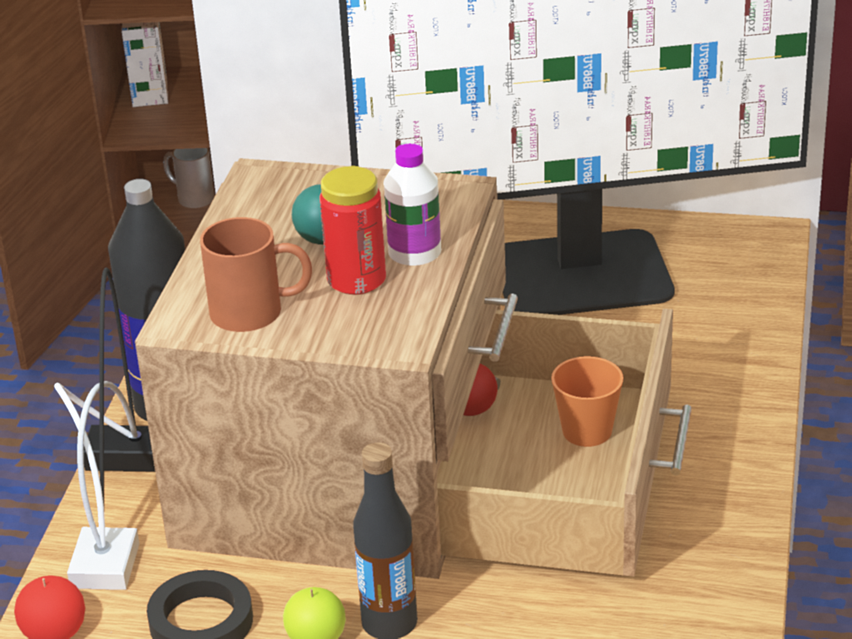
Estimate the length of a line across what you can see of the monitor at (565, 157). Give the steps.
Physical size ≈ 58.9 cm
Opposite edges: (350, 157), (806, 157)
Size in the image = 806 - 350 = 456 px
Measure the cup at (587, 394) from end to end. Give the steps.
Physical size ≈ 10.4 cm
Opposite edges: (587, 357), (587, 446)
Size in the image = 446 - 357 = 89 px
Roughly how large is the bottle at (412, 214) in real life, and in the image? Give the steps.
Physical size ≈ 13.5 cm
Opposite edges: (408, 143), (415, 264)
Size in the image = √((415 - 408)² + (264 - 143)²) = 121 px
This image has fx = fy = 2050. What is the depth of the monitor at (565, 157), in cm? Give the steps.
Distance from the camera = focal length × physical size / size in the image = 2050 × 58.9 / 456 = 264.8 cm
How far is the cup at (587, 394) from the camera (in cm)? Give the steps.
Distance from the camera = focal length × physical size / size in the image = 2050 × 10.4 / 89 = 239.6 cm
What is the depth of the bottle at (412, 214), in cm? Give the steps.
Distance from the camera = focal length × physical size / size in the image = 2050 × 13.5 / 121 = 228.7 cm
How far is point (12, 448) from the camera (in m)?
3.431
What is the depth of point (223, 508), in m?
2.240
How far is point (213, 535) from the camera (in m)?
2.267
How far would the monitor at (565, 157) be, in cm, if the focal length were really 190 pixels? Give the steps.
Distance from the camera = focal length × physical size / size in the image = 190 × 58.9 / 456 = 24.5 cm
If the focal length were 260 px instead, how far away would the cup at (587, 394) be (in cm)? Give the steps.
Distance from the camera = focal length × physical size / size in the image = 260 × 10.4 / 89 = 30.4 cm
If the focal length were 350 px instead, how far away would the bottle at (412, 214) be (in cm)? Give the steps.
Distance from the camera = focal length × physical size / size in the image = 350 × 13.5 / 121 = 39.0 cm
